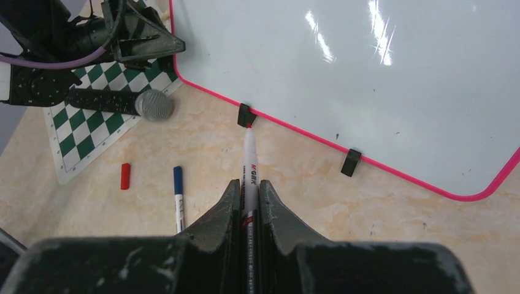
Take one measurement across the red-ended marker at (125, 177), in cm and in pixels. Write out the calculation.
Actual size ≈ 4.3 cm
Opposite edges: (125, 163), (125, 189)
Apparent size = 189 - 163 = 26 px
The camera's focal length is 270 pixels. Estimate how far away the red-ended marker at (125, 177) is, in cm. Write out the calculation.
Depth = focal length · actual size / apparent size = 270 · 4.3 / 26 = 44.7 cm
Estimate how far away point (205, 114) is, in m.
0.411
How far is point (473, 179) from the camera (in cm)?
24.6
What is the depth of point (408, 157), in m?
0.256
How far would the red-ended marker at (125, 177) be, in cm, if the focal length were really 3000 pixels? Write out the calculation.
Depth = focal length · actual size / apparent size = 3000 · 4.3 / 26 = 496.2 cm
